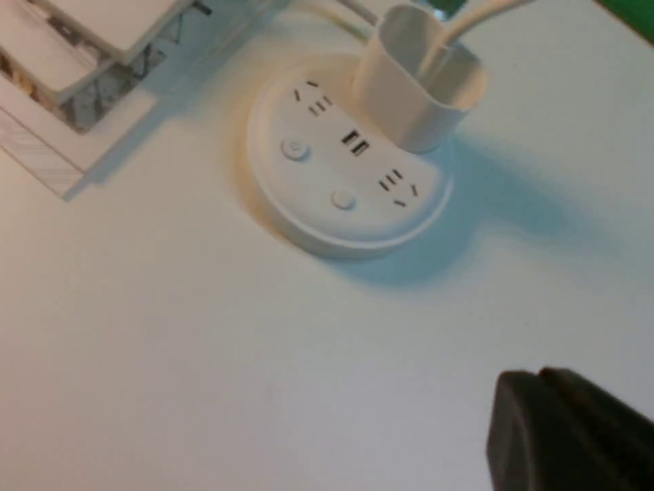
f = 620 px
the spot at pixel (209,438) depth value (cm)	33.8
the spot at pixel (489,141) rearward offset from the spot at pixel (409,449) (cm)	8.1
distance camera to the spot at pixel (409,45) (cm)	36.4
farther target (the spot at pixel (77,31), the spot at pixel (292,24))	spot at pixel (292,24)
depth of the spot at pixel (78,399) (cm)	32.8
